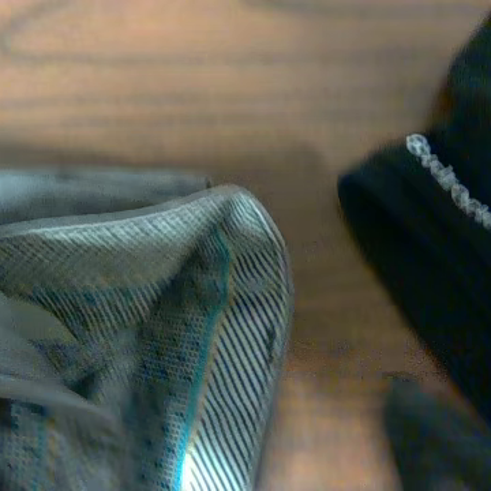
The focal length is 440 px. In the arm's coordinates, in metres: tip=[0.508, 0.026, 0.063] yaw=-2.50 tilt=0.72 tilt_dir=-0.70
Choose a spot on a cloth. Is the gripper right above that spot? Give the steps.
Cloth: pixel (483, 203)
Where the gripper would land: (213, 391)
Gap right in the image ≈ 0.094 m
Gap up in the image ≈ 0.064 m
Image right, in the arm's axes = (cos(yaw), sin(yaw)) = (cos(-2.50), sin(-2.50)) = (-0.801, -0.598)
Image up, in the arm's axes = (-sin(yaw), cos(yaw)) = (0.598, -0.801)
Move = gap right * image right + gap up * image up = 0.094 * (-0.801, -0.598) + 0.064 * (0.598, -0.801) = (-0.037, -0.107) m
Target = tip + move = (0.508, 0.026) + (-0.037, -0.107) = (0.471, -0.081) m
Distance to move = sqrt((-0.037)^2 + (-0.107)^2) = 0.113 m
Lined up (within 0.02 m)? 0.113 >= 0.02, so no
